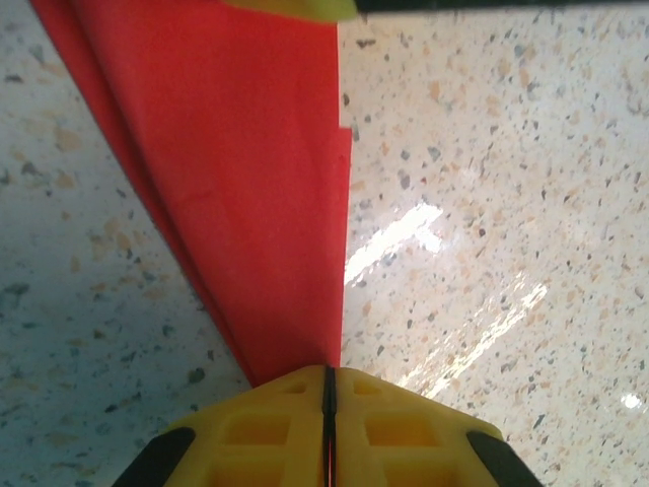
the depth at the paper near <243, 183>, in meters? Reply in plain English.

0.077 meters, roughly.

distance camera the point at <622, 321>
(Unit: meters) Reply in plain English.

Somewhere near 0.132 meters.

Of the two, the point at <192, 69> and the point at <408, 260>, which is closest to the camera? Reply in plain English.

That's the point at <192, 69>.

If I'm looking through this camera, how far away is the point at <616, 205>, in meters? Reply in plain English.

0.118 meters or so.

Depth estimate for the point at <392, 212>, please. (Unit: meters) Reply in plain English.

Depth: 0.092 meters.

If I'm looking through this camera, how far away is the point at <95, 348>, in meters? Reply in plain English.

0.075 meters.

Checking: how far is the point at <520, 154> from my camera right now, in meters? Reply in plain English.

It's roughly 0.101 meters from the lens.

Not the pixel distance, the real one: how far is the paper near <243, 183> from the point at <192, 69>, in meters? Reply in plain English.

Looks like 0.022 meters.

